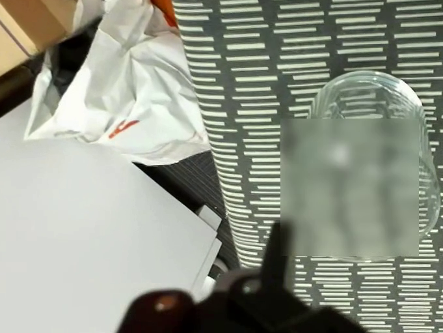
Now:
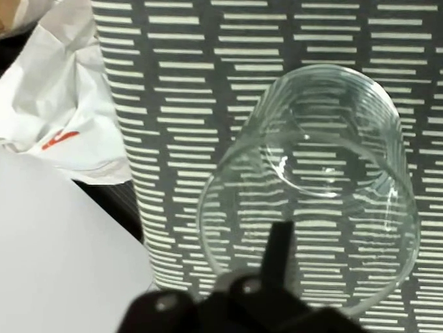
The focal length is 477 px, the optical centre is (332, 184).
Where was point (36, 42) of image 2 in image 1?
[98, 44]
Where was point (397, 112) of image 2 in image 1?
[421, 103]
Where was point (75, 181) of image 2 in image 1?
[135, 163]
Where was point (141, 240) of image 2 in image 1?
[196, 212]
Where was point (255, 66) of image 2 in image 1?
[309, 75]
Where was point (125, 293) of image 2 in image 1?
[184, 260]
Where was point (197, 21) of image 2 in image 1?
[263, 46]
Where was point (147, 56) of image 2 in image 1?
[226, 73]
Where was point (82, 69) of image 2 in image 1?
[137, 64]
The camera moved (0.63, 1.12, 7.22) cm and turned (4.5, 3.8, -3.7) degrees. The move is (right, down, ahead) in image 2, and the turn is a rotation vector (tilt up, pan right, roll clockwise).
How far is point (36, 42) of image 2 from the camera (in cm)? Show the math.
In image 1: (98, 44)
Lens distortion: small
Without the rotation = (98, 44) rotated by (-4.5, -3.8, 3.7) degrees = (72, 64)
Parallax in x = 72 - 36 = 36 px
Pixels from centre = 72 - 332 = -260 px
Depth = (focal length × move right - pixels from centre × move ahead) / parallax = (477 × 0.63 - (-260) × 7.22) / 36 = (300.51 - (-1877.2)) / 36 = 2177.71 / 36 = 60.5 cm
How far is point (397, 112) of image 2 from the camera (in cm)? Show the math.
In image 1: (421, 103)
Lens distortion: small
Without the rotation = (421, 103) rotated by (-4.5, -3.8, 3.7) degrees = (392, 146)
Parallax in y = 146 - 112 = 34 px
Pixels from centre = 146 - 184 = -38 px
Depth = (focal length × move down - pixels from centre × move ahead) / parallax = (477 × 1.12 - (-38) × 7.22) / 34 = (534.24 - (-274.36)) / 34 = 808.6 / 34 = 23.8 cm
